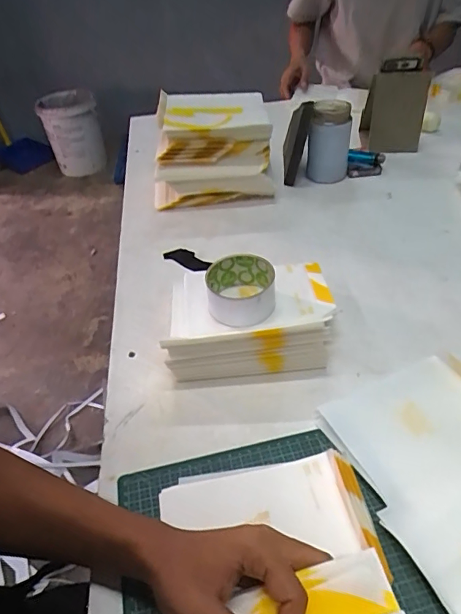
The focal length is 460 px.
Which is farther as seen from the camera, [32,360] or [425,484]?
[32,360]

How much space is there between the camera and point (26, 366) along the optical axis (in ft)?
5.293

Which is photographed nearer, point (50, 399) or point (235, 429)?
point (235, 429)

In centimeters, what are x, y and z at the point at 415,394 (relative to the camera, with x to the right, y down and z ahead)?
(19.2, 9.1, 47.8)

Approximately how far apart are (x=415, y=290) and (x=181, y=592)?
0.476m

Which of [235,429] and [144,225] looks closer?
[235,429]

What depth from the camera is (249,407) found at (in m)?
0.497

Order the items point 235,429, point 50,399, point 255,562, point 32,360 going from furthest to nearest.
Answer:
point 32,360, point 50,399, point 235,429, point 255,562

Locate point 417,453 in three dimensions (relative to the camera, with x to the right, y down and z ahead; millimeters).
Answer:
(176, 138, 433)

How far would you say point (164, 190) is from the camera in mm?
883

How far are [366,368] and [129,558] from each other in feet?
1.039

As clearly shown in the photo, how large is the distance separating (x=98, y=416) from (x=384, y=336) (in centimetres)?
105.4

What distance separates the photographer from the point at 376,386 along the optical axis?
0.504 metres

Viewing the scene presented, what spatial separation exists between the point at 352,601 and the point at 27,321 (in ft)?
6.012

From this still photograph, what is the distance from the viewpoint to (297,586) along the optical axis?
0.303 metres

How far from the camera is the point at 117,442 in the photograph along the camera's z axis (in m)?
0.481

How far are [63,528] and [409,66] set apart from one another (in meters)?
1.030

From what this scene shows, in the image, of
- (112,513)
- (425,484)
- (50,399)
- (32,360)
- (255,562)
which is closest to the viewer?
(255,562)

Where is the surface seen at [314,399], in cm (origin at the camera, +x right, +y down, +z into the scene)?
(9.1, 10.0, 50.0)

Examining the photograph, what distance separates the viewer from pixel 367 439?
45.2 cm

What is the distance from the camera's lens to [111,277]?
89.66 inches

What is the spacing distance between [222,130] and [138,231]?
0.237m

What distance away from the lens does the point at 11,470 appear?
1.316ft
